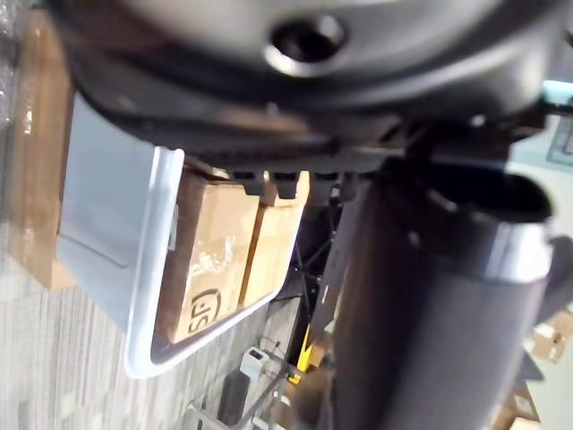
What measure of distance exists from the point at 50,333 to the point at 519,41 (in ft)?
3.535

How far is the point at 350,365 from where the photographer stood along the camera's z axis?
0.199 feet

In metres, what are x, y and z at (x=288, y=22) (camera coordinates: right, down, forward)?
(-0.001, -0.030, 0.039)

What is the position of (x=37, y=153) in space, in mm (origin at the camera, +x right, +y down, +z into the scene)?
(-507, -150, 512)

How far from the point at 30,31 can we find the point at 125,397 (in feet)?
3.948

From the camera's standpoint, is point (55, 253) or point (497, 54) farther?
point (55, 253)

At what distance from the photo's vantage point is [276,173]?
0.100 metres

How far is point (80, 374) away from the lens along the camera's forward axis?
2.843 feet

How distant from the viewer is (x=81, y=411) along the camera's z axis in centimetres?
90.6

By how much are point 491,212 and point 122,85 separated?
66 mm

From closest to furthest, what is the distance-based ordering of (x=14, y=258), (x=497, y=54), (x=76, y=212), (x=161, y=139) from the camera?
(x=497, y=54) → (x=161, y=139) → (x=76, y=212) → (x=14, y=258)

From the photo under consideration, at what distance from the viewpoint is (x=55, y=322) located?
2.493 feet

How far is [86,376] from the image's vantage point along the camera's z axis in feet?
2.915

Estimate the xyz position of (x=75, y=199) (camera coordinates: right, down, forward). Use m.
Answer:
(-0.394, -0.056, 0.472)

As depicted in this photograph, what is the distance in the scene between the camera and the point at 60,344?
2.589 ft

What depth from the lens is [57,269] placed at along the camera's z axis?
56.1 centimetres

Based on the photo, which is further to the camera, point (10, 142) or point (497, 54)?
point (10, 142)

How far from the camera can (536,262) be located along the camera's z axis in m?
0.039

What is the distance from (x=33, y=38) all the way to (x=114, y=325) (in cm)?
84.4

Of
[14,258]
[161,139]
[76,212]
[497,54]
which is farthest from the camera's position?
[14,258]

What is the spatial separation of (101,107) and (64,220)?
0.620 metres

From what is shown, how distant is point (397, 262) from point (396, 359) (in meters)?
0.018

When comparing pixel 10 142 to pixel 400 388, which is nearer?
pixel 400 388
